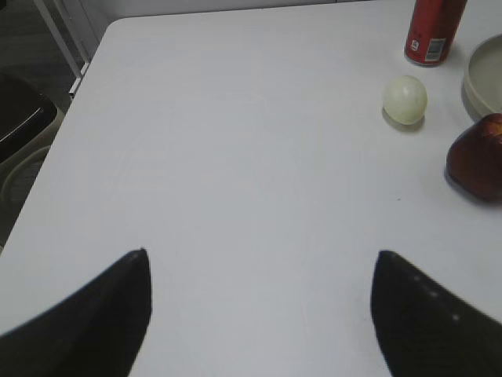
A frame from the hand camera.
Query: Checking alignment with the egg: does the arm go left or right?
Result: Looks like right.
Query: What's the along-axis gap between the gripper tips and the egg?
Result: Roughly 312 millimetres.
